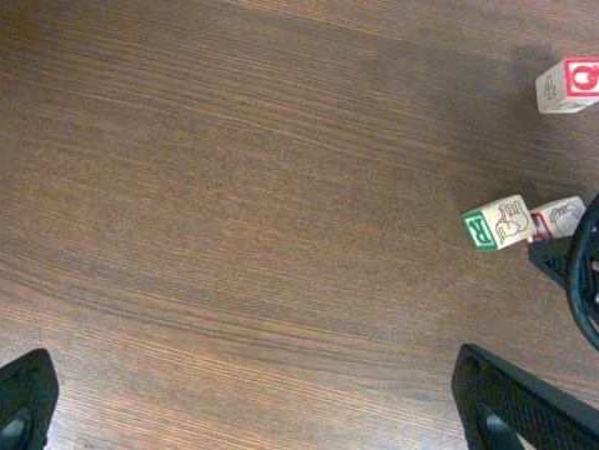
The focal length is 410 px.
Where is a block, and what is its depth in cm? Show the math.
Location: (572, 85)
Edge pixels: (572, 58), (572, 113)
Size in the image = 113 - 58 = 55 px
Physical size ≈ 4.1 cm
Depth = focal length * physical size / size in the image = 410 * 4.1 / 55 = 30.6 cm
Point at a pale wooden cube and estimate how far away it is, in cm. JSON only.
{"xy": [554, 216], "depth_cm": 28.6}
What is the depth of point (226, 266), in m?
0.311
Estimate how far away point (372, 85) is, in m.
0.326
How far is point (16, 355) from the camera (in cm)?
30.4
